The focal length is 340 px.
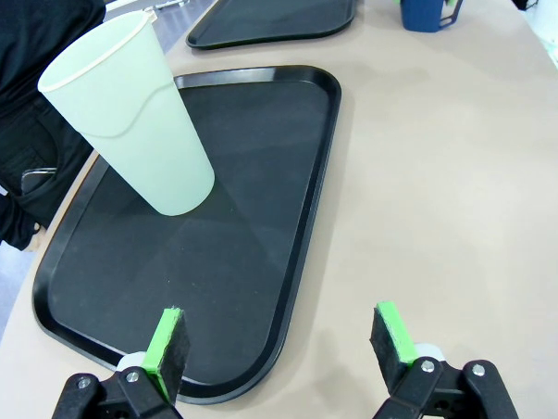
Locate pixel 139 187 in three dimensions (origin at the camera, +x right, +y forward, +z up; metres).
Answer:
(-0.112, 0.252, 0.018)

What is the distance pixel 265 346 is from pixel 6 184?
0.452 metres

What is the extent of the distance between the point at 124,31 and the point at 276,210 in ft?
0.598

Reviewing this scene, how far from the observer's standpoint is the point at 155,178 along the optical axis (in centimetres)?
24.0

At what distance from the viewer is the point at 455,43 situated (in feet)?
1.176

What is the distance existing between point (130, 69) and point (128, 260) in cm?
16.3

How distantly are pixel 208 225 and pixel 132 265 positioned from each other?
0.246ft

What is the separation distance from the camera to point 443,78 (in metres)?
0.321

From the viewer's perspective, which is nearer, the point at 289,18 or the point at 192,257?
the point at 192,257

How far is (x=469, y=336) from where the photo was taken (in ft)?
0.586

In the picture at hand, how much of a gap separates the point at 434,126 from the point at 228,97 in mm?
224

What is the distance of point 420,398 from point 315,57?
393 millimetres

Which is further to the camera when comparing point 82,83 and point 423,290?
point 423,290

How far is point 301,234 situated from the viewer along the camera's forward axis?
24.7 cm

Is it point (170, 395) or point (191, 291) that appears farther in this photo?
point (191, 291)

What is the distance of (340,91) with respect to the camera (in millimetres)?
318

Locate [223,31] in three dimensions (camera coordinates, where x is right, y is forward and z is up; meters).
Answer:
(-0.089, 0.482, 0.284)

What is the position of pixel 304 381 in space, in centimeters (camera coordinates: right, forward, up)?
(1.6, 18.8, -10.6)

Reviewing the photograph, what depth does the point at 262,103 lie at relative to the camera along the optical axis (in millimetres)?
346

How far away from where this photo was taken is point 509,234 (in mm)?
209

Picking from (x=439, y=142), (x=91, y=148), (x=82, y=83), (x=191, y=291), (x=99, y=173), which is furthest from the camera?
(x=91, y=148)

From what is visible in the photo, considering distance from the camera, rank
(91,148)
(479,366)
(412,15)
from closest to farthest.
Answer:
(479,366)
(412,15)
(91,148)

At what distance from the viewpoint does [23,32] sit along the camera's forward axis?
1.009ft
